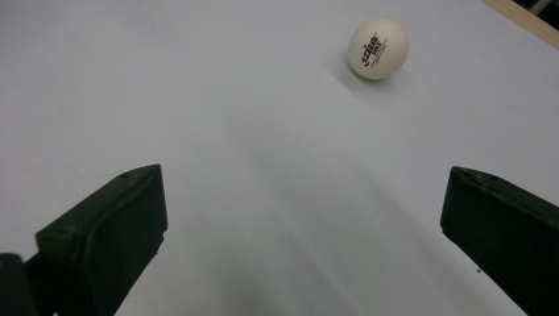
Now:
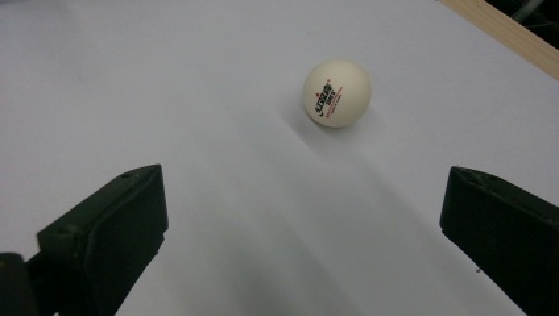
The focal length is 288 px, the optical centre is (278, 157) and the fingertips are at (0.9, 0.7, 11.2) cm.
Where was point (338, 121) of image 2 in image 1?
[378, 73]
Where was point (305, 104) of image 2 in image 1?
[349, 57]
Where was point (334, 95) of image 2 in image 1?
[379, 45]
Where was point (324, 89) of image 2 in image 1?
[371, 41]
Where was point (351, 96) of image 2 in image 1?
[393, 48]
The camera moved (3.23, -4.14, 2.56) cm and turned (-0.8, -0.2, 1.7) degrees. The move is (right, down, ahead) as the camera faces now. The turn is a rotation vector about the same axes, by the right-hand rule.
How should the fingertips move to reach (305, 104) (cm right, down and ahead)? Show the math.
Match in image 1: (349, 57)
Lens distortion: small
Corrected for the turn = (349, 57) rotated by (0.8, 0.2, -1.7) degrees = (347, 50)
Parallax in y = 50 - 104 = -54 px
Pixels from centre = 50 - 157 = -107 px
Depth = (focal length * move down - pixels from centre * move ahead) / parallax = (288 * (-4.14) - (-107) * 2.56) / (-54) = (-1192.32 - (-273.92)) / (-54) = -918.4 / (-54) = 17.0 cm
Right of the camera = (x - centre x) * depth / focal length = (305 - 278) * 17.0 / 288 = 1.6 cm
Down from the camera = (y - centre y) * depth / focal length = (104 - 157) * 17.0 / 288 = -3.1 cm
From the fingertips = (right, down, depth) - fingertips = (1.6, -3.1, 17.0) - (0.9, 0.7, 11.2) = (0.7, -3.8, 5.8) cm
Between the fingers? no
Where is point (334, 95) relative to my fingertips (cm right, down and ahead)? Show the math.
Match in image 1: (379, 45)
Lens distortion: small
Corrected for the turn = (379, 45) rotated by (0.8, 0.2, -1.7) degrees = (377, 37)
Parallax in y = 37 - 95 = -58 px
Pixels from centre = 37 - 157 = -120 px
Depth = (focal length * move down - pixels from centre * move ahead) / parallax = (288 * (-4.14) - (-120) * 2.56) / (-58) = (-1192.32 - (-307.2)) / (-58) = -885.12 / (-58) = 15.3 cm
Right of the camera = (x - centre x) * depth / focal length = (334 - 278) * 15.3 / 288 = 3.0 cm
Down from the camera = (y - centre y) * depth / focal length = (95 - 157) * 15.3 / 288 = -3.3 cm
From the fingertips = (right, down, depth) - fingertips = (3.0, -3.3, 15.3) - (0.9, 0.7, 11.2) = (2.1, -4.0, 4.1) cm
Between the fingers? no
